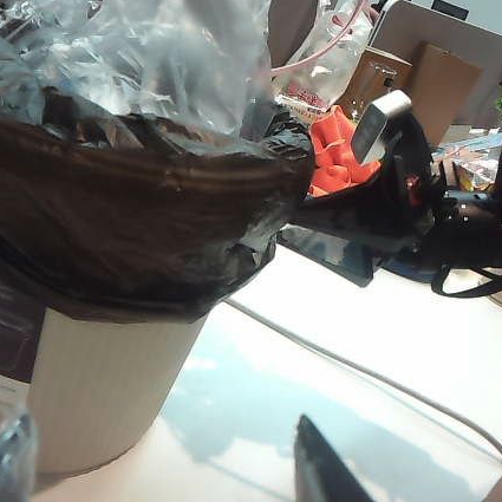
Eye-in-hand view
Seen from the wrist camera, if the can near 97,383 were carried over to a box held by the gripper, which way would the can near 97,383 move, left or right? right
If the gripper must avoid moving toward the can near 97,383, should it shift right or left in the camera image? right
